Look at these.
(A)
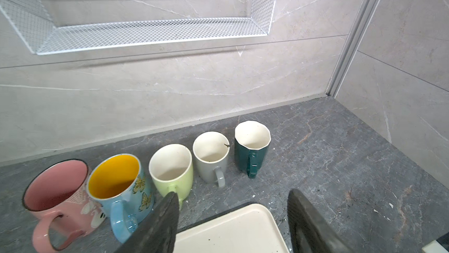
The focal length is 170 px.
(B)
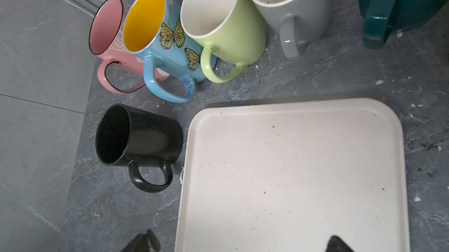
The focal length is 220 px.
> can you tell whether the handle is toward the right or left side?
left
